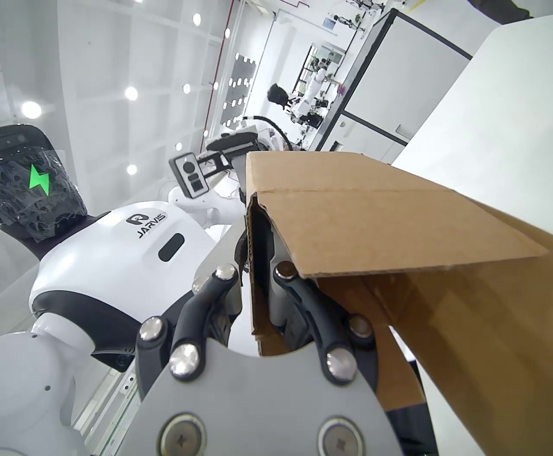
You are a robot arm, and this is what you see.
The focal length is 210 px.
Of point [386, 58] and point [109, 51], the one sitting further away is point [109, 51].
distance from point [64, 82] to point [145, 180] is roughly 233 centimetres
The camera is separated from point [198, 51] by 506 centimetres.
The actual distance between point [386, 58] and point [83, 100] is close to 451 centimetres.
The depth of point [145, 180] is 491 centimetres.
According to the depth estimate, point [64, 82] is 288 centimetres from the camera.
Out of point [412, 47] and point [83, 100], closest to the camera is point [412, 47].
